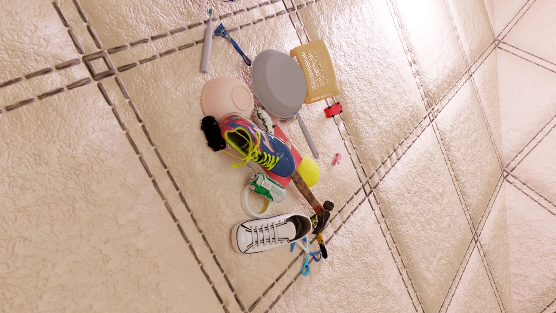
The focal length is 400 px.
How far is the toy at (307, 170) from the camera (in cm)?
122.9
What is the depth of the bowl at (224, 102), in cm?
104.3
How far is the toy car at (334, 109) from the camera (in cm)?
138.5
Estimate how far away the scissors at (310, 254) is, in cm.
119.6
